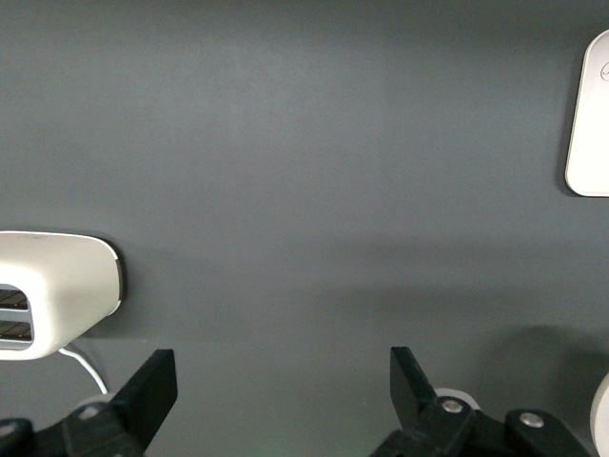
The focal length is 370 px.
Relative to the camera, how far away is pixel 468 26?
0.496 meters

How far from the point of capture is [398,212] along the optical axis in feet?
1.823

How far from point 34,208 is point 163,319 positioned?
270 mm

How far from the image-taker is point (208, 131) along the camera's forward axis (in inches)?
21.47

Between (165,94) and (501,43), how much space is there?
479mm

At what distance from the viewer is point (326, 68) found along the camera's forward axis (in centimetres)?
51.7

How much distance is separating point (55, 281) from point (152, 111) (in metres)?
0.269

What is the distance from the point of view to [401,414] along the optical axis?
134 millimetres

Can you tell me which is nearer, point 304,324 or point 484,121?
point 484,121

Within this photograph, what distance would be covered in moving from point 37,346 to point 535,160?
0.715 m

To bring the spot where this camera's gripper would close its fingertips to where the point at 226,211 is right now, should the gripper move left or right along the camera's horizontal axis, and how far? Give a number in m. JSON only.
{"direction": "left", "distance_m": 0.114}

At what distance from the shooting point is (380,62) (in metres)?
0.512

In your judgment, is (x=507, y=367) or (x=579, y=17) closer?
(x=579, y=17)

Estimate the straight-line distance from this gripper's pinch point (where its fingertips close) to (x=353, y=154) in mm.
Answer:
423

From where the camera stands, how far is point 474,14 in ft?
1.616

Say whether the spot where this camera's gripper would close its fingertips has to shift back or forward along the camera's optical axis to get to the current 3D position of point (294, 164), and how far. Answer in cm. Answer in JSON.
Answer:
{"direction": "forward", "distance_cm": 38.4}

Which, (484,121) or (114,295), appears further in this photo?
(114,295)

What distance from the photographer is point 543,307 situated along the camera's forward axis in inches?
22.60

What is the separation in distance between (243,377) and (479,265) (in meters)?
0.429

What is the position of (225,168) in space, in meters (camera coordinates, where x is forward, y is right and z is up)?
(0.556, -0.123, 0.097)

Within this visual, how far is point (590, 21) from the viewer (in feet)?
1.599

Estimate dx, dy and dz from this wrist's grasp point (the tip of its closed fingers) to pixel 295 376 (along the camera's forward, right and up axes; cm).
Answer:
(46.0, -1.0, -18.2)

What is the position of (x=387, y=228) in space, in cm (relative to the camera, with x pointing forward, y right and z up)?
(56.1, 12.2, 0.7)

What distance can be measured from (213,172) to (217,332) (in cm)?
26.4

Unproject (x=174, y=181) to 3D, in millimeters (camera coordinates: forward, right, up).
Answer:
(565, -204, 79)
